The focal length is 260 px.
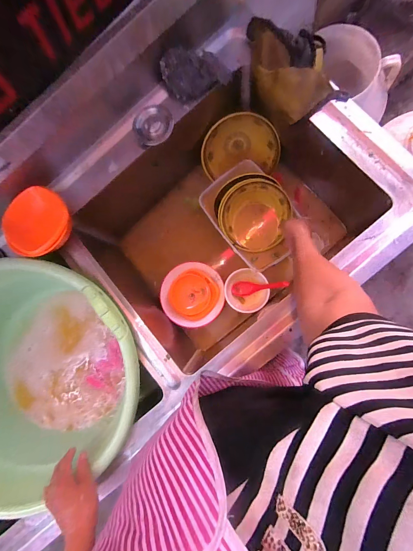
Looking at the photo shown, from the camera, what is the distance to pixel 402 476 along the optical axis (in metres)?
0.112

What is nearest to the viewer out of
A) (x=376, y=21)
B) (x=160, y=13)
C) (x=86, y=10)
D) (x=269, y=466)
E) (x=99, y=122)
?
(x=269, y=466)

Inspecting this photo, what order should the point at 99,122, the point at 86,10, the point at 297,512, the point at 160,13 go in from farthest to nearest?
the point at 99,122 → the point at 160,13 → the point at 86,10 → the point at 297,512

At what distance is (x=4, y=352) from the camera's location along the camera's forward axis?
2.135 feet

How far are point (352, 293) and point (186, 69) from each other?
0.496 meters

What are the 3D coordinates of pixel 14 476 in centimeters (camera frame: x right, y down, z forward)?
(-44.3, 46.2, 59.8)

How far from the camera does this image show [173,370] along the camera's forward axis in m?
0.488

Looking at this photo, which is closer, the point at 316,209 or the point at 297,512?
the point at 297,512

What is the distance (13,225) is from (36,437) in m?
0.534

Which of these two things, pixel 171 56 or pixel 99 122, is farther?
pixel 99 122

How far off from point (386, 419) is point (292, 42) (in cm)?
60.5

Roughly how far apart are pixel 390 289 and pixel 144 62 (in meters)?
1.225

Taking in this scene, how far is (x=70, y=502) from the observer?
413 millimetres

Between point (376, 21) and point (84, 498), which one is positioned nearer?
point (84, 498)

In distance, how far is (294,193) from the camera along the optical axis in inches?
28.70

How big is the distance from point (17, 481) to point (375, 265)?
0.892m

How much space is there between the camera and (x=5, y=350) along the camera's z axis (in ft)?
2.137

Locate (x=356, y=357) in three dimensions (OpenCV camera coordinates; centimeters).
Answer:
(10.1, 5.5, 17.6)

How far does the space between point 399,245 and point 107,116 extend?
0.616 meters

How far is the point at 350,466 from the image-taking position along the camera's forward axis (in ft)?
0.417

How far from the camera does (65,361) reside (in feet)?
2.176

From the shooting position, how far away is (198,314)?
68.1cm

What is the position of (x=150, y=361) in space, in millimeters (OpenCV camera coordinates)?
(-108, 164, 495)
